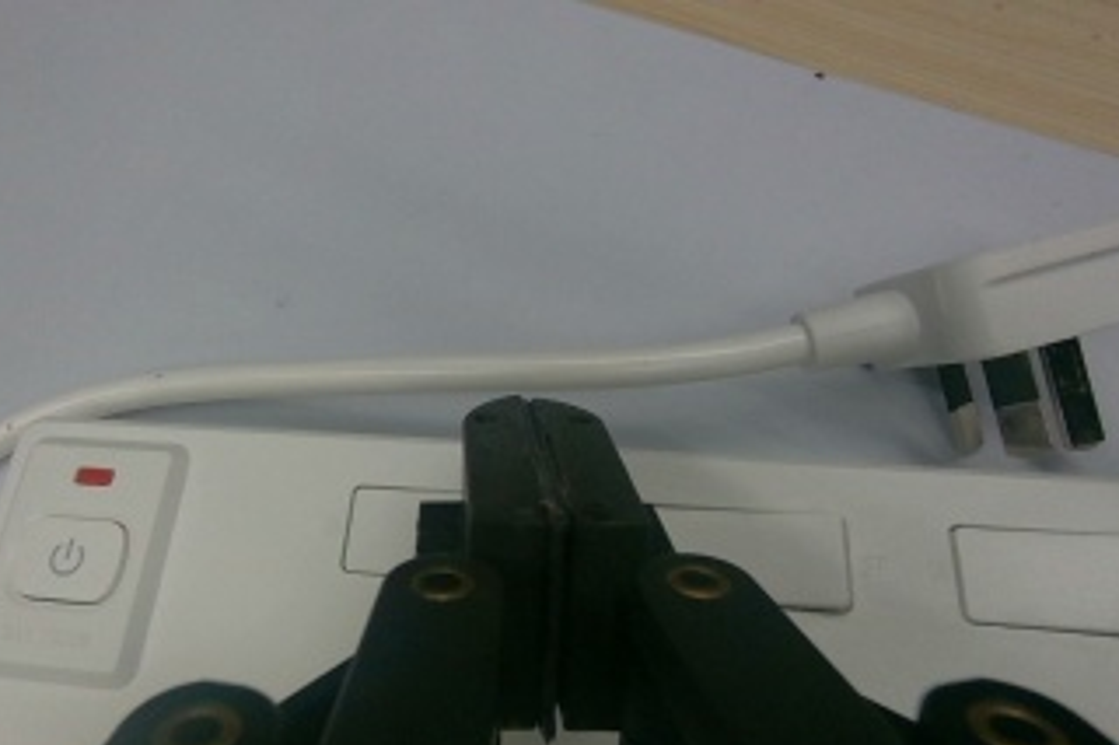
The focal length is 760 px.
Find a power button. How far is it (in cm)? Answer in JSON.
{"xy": [71, 550], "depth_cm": 12.0}
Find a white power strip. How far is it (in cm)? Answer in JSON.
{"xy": [190, 550], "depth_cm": 11.9}
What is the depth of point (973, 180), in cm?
15.9
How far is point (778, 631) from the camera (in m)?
0.063
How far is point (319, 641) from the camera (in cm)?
11.1
